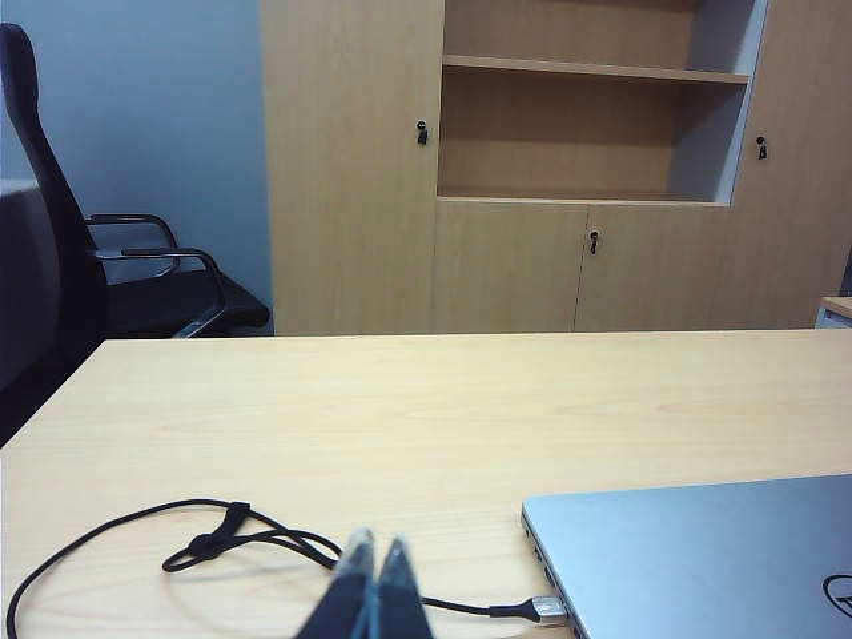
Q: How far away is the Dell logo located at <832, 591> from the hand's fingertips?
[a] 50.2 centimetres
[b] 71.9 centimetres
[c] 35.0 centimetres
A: [c]
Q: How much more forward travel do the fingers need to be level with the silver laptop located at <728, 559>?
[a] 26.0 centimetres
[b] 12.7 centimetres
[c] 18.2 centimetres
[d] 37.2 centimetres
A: [c]
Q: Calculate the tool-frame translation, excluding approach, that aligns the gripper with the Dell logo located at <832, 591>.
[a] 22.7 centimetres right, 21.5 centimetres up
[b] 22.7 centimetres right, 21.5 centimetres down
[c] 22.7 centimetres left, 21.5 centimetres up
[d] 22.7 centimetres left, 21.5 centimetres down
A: [b]
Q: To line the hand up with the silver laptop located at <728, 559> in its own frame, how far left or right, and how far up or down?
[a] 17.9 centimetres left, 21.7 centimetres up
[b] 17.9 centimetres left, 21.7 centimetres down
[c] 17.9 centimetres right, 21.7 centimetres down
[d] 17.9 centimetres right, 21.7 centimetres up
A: [c]
